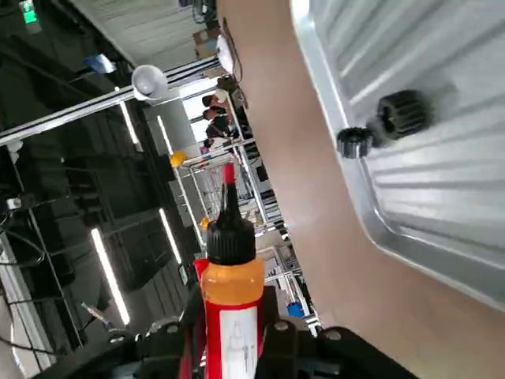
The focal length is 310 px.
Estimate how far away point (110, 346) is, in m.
0.10
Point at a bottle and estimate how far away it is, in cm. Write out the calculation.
Location: (233, 274)
Edges: (203, 271), (263, 271)
Span in the image = 263 − 203 = 60 px
Real span ≈ 2.5 cm
Distance = focal length × real span / span in the image = 310 × 2.5 / 60 = 12.9 cm
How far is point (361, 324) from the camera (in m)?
0.44
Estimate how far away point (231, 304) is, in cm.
11.9
